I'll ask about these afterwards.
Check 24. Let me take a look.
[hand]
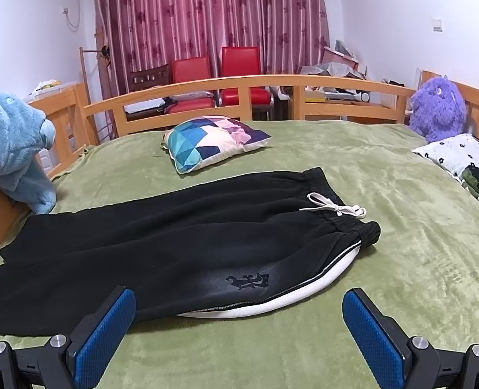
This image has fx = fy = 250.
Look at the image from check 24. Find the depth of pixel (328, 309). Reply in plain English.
It's roughly 33.8 centimetres from the lens.
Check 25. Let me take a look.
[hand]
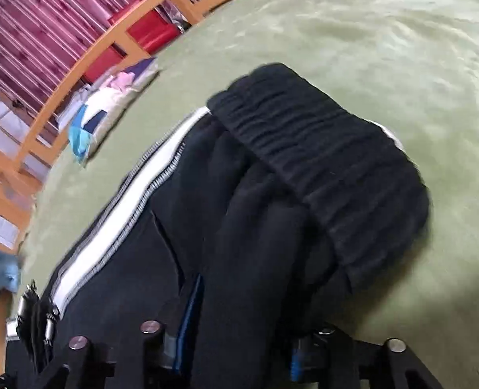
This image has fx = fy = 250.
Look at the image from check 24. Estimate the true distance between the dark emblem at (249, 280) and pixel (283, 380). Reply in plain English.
About 17.2 centimetres apart.
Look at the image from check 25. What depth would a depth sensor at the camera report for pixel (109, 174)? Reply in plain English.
About 39.2 centimetres from the camera.
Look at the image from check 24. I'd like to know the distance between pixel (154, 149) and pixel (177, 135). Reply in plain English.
That's roughly 22.0 centimetres.
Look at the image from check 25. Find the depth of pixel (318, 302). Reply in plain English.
8.1 centimetres or so.
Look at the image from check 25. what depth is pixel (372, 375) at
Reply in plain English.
Pixel (372, 375) sits about 5.7 centimetres away.
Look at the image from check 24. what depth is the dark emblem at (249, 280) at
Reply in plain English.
About 38.4 centimetres.
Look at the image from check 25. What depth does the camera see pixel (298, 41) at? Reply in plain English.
Its depth is about 29.2 centimetres.
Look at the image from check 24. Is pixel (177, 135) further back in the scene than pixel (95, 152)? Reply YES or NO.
NO
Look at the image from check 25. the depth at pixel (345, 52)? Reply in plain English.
I'd estimate 21.8 centimetres.
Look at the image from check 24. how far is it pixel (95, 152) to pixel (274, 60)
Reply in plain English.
It's about 197.9 centimetres.
